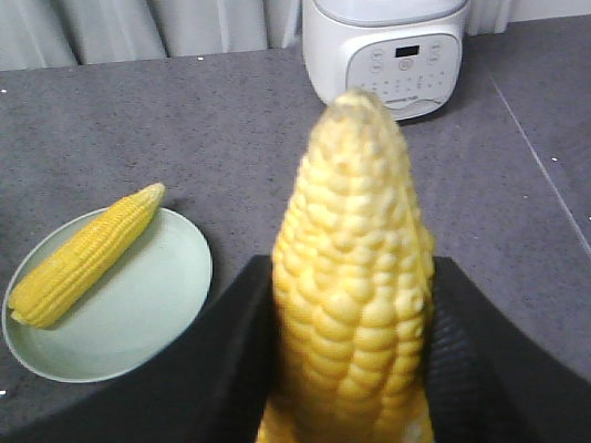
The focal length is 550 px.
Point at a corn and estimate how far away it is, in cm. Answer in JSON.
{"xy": [55, 285], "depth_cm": 52.7}
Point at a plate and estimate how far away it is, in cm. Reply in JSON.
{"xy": [151, 294], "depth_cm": 56.2}
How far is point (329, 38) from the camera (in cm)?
65.1
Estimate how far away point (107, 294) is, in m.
0.563
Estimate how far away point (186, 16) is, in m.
0.805
